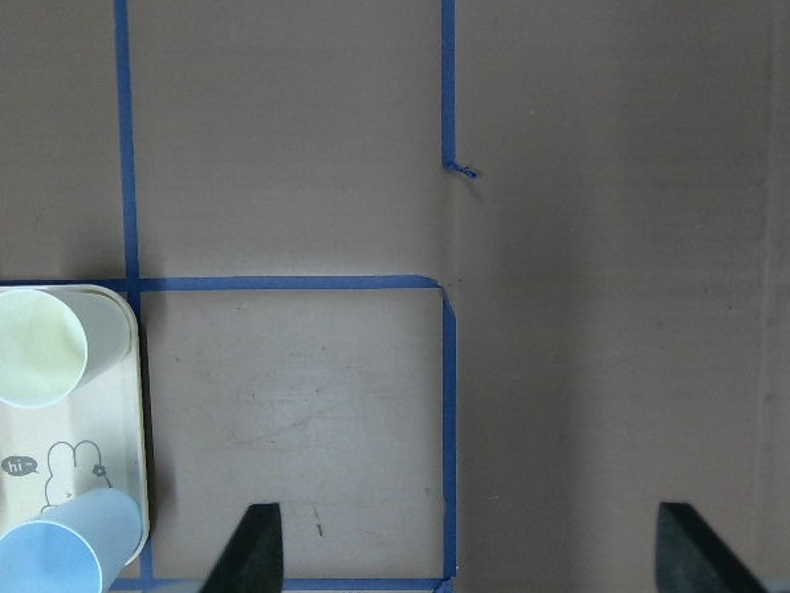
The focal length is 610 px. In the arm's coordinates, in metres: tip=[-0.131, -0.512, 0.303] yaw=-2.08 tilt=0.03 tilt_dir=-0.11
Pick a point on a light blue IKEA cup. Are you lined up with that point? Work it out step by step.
Light blue IKEA cup: pixel (62, 557)
Going straight down, the gripper lands at: (449, 338)
Gap right in the image ≈ -0.287 m
Gap up in the image ≈ -0.155 m
Image right, in the arm's axes = (cos(yaw), sin(yaw)) = (cos(-2.08), sin(-2.08)) = (-0.487, -0.873)
Image up, in the arm's axes = (-sin(yaw), cos(yaw)) = (0.873, -0.487)
Move = gap right * image right + gap up * image up = -0.287 * (-0.487, -0.873) + (-0.155) * (0.873, -0.487) = (0.004, 0.326) m
Goal = tip + move = (-0.131, -0.512) + (0.004, 0.326) = (-0.127, -0.186) m
Distance to move = sqrt(0.004^2 + 0.326^2) = 0.326 m
Lined up (within 0.02 m)? 0.326 >= 0.02, so no
